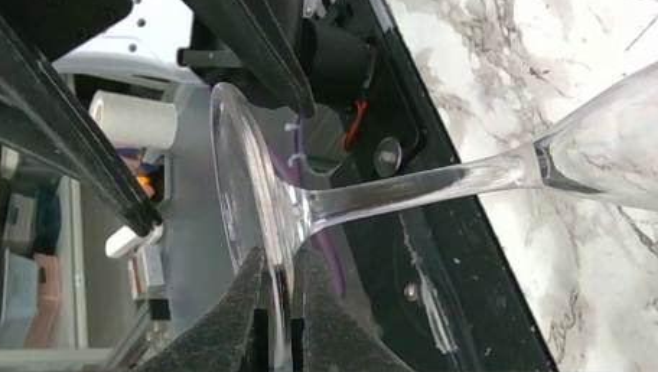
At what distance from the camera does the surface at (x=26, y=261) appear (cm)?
207.3 centimetres

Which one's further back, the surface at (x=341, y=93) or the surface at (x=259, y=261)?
the surface at (x=341, y=93)

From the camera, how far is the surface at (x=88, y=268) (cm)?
213.1 centimetres

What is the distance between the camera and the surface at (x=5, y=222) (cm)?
214.7 centimetres

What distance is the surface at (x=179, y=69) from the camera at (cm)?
44.0 centimetres

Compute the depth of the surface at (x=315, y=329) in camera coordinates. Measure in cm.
9.3 centimetres

